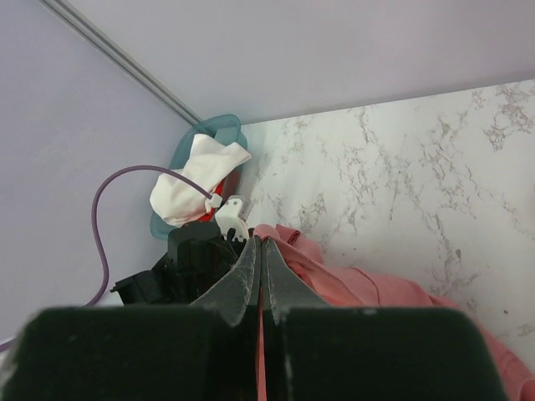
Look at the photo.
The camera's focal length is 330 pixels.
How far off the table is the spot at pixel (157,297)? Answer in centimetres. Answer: 27.1
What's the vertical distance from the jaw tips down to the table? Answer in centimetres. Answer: 43.1
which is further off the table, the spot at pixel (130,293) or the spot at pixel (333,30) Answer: spot at pixel (130,293)
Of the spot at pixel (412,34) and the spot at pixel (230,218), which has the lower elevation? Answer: spot at pixel (412,34)
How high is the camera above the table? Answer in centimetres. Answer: 54.4
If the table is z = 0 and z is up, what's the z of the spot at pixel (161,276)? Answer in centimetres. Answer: 25.6
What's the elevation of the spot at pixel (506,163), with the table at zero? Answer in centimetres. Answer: 0.0
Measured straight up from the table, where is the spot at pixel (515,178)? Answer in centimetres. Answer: 0.0
